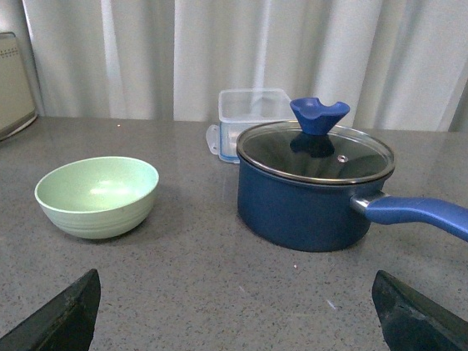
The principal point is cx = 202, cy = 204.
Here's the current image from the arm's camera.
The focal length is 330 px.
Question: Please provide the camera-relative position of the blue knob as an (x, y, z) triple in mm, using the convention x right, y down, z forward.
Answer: [117, -88, 331]

